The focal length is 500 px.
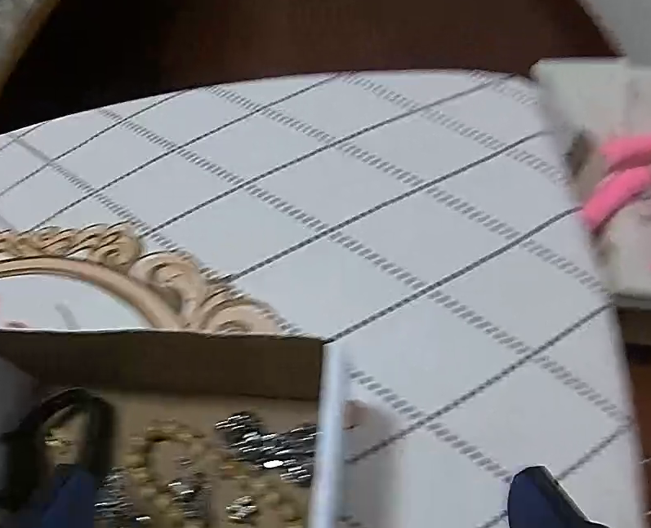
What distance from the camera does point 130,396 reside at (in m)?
0.233

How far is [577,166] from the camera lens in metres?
0.376

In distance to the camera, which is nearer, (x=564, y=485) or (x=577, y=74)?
(x=564, y=485)

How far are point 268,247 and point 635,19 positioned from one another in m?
0.996

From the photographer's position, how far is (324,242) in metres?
0.273

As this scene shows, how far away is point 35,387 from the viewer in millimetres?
234

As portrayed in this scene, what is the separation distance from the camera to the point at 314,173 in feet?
0.984

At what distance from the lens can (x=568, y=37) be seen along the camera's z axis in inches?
41.86

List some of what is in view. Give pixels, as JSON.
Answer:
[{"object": "cream bead strand", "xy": [214, 507]}]

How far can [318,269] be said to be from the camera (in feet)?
0.869

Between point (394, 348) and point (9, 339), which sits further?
point (394, 348)

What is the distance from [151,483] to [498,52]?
44.02 inches

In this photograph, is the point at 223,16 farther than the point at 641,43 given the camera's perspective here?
Yes

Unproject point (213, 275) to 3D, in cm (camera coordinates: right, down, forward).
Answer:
(-6.1, 0.6, 26.9)

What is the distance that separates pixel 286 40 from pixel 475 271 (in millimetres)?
1006

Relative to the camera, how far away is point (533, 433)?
21.1 cm

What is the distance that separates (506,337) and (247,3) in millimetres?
1255

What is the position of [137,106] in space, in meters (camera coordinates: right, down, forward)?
(-0.140, -0.123, 0.353)
